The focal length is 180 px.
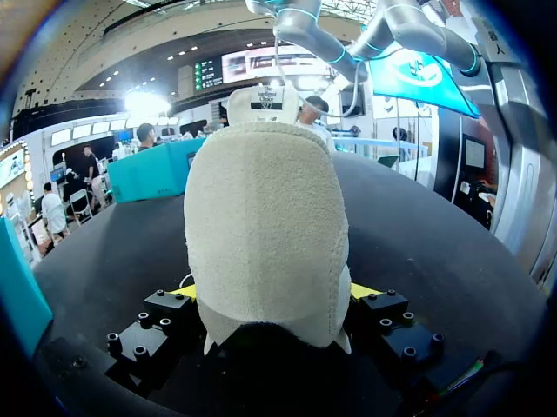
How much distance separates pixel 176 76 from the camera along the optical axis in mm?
5363

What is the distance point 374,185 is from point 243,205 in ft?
1.34

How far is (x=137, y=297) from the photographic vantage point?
130 millimetres

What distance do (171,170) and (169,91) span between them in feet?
27.37

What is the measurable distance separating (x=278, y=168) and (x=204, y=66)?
8.32 metres

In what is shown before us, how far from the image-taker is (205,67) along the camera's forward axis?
522.7 centimetres

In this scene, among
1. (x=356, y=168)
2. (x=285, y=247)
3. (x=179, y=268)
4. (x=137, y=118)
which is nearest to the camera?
(x=285, y=247)

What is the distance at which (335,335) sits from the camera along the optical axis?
0.06m

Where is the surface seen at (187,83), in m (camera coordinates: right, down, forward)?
(-3.661, -5.307, 5.523)

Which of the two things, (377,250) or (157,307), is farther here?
(377,250)

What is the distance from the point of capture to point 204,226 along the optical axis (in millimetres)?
61

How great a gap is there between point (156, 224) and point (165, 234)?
5.9 centimetres

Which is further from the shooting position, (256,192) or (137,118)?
(137,118)

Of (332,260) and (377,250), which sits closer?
(332,260)

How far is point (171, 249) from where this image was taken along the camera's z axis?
0.21 metres

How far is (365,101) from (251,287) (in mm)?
5996

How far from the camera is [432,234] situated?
0.607ft

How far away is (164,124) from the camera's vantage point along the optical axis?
5810 mm

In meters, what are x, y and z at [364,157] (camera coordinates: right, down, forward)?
(0.403, -0.255, 0.756)

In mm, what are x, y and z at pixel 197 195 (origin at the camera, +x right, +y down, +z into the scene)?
(-29, -6, 62)

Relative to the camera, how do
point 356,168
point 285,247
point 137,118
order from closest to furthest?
point 285,247 → point 356,168 → point 137,118

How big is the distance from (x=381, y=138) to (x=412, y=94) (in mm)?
3634

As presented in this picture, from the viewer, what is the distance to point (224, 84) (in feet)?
18.63
